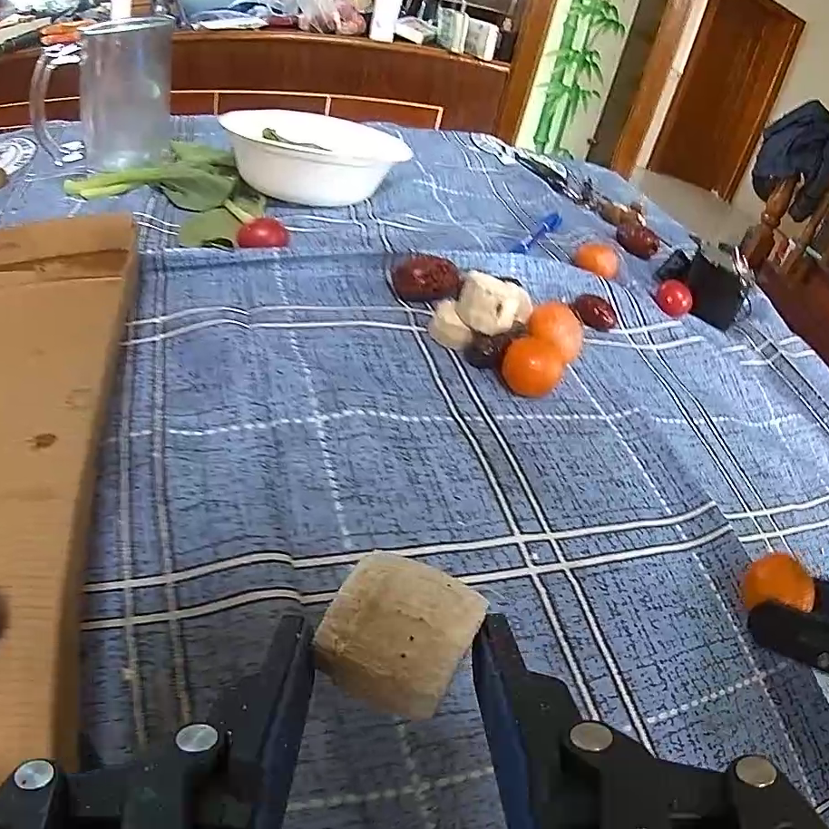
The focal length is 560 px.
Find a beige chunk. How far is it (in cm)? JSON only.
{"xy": [394, 636], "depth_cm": 10.8}
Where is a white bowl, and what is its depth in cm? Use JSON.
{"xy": [353, 161], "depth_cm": 33.9}
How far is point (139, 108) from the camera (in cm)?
33.9
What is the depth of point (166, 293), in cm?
28.5
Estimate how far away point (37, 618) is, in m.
0.159
